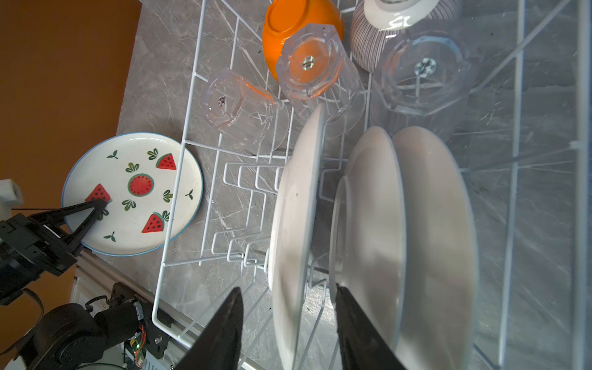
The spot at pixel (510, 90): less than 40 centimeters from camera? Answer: Yes.
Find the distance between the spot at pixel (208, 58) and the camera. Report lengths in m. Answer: Depth: 0.429 meters.
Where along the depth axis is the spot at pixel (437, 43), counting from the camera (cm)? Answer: Close to 14.6 centimeters.
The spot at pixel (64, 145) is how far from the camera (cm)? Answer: Looks like 52.2 centimeters.
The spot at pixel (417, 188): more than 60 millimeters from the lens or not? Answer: Yes.
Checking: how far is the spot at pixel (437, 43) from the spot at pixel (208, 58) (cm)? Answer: The distance is about 41.8 centimeters.
